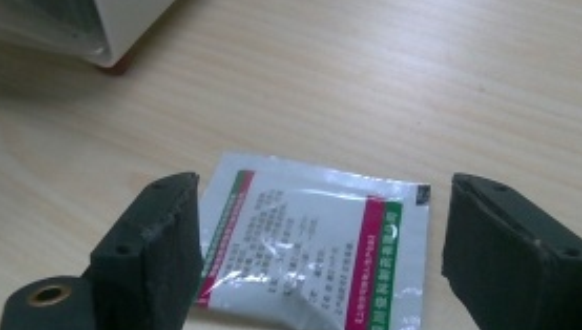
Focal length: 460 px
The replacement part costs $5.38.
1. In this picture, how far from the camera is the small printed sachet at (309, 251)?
16 centimetres
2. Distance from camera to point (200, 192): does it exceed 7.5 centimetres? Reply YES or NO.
YES
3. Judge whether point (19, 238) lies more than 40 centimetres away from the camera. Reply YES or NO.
NO
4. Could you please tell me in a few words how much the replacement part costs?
It costs $5.38
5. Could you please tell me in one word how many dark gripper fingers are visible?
Two
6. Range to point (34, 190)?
17 centimetres
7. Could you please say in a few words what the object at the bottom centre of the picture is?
A silver printed packet
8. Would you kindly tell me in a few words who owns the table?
Sorry, the photo can't show that
